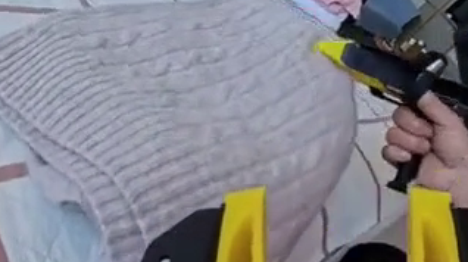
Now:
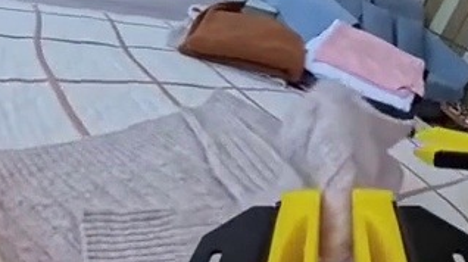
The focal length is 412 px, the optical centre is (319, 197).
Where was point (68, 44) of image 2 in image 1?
out of view
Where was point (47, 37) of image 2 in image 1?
out of view
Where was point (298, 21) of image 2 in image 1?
out of view
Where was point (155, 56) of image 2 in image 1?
out of view
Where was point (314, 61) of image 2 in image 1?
out of view
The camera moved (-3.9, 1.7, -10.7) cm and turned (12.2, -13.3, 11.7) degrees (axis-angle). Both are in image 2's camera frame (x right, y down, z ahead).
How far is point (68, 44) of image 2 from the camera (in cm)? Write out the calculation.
Match in image 1: out of view, so can't triangulate
Estimated depth ~ 69.1 cm
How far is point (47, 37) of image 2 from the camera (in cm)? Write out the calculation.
Match in image 1: out of view, so can't triangulate
Estimated depth ~ 67.9 cm
